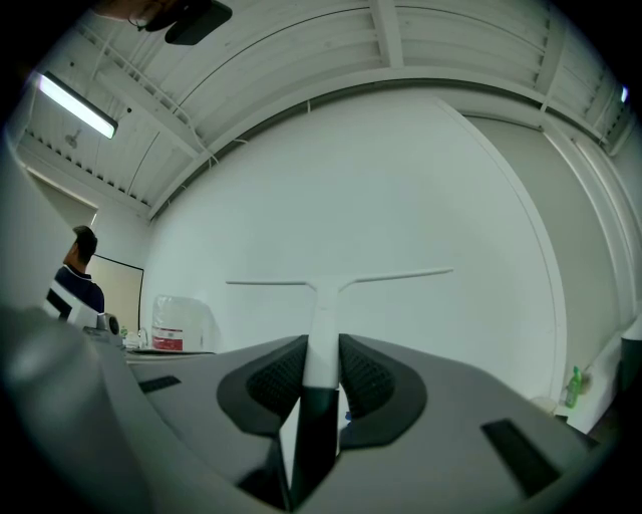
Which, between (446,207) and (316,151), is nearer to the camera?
(446,207)

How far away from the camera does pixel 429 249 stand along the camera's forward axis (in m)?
0.42

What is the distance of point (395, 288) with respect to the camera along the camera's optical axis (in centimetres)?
42.5

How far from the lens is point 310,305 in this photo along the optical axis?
50.2 centimetres

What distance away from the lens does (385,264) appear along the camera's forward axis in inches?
17.95

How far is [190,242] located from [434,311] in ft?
4.89

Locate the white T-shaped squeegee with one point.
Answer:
(319, 316)

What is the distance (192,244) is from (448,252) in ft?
4.83

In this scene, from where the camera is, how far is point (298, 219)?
0.63 meters

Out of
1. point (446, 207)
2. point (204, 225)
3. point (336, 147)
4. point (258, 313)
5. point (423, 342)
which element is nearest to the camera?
point (423, 342)

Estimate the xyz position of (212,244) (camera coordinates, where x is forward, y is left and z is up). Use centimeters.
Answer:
(80.8, 68.1, 7.9)

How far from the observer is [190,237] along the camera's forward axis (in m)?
0.97

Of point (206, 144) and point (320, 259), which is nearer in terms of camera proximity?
point (320, 259)

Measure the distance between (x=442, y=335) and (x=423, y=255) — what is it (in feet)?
0.81

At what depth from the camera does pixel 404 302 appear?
40.5 centimetres

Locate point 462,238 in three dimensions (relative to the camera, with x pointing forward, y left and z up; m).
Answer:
(0.386, -0.453, 0.061)

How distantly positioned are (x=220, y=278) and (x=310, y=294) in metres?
0.52

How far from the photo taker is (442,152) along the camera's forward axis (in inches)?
19.27
